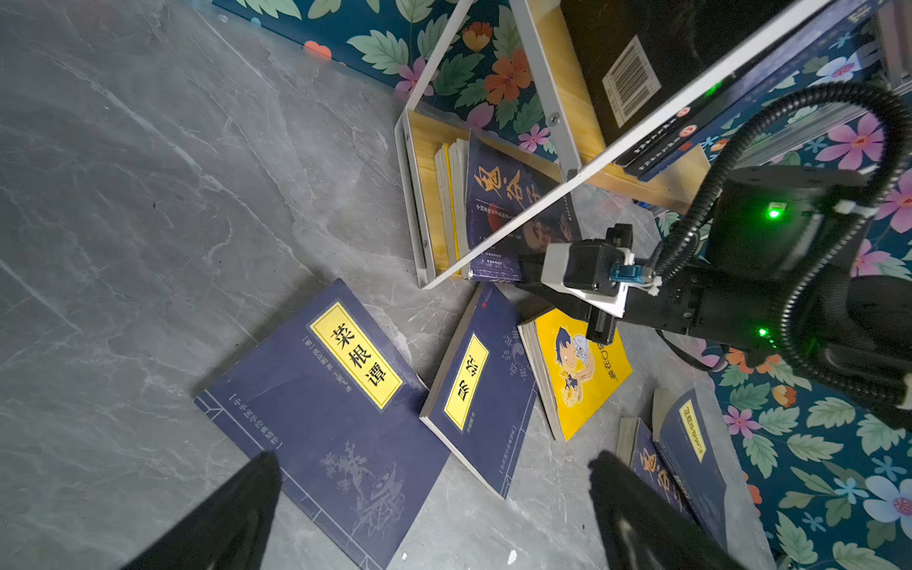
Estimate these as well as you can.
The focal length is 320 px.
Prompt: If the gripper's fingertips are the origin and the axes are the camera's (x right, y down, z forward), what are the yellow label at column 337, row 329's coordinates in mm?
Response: (-85, -19, 177)

